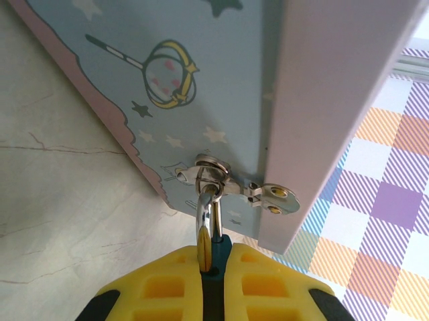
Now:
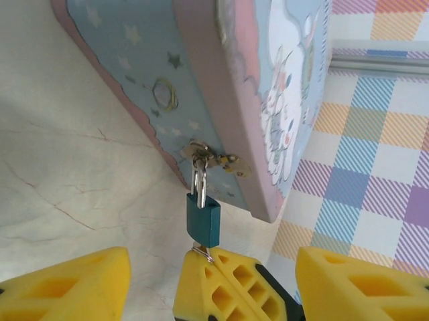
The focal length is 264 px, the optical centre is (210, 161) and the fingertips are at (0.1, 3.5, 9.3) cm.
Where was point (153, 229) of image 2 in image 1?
[120, 255]
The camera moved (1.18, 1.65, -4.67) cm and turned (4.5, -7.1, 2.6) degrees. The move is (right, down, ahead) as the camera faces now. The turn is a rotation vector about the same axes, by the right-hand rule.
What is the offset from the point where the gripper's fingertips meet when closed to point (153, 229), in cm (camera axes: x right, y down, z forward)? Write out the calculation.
Same point in image 1: (120, 255)
Lens distortion: small
With the camera's turn undone = (120, 255) rotated by (-4.5, 7.1, -2.6) degrees = (158, 279)
Shift in y = 279 - 229 = 50 px
Pixels from centre = 279 - 161 = 118 px
Depth = (focal length * move down - pixels from centre * move ahead) / shift = (264 * 1.65 - 118 * (-4.67)) / 50 = (435.6 - (-551.06)) / 50 = 986.66 / 50 = 19.7 cm
Right of the camera = (x - centre x) * depth / focal length = (153 - 210) * 19.7 / 264 = -4.3 cm
Down from the camera = (y - centre y) * depth / focal length = (229 - 161) * 19.7 / 264 = 5.1 cm
From the fingertips = (right, down, depth) - fingertips = (-4.3, 5.1, 19.7) - (0.1, 3.5, 9.3) = (-4.4, 1.6, 10.4) cm
If I closed now, would that point be between the fingertips? no
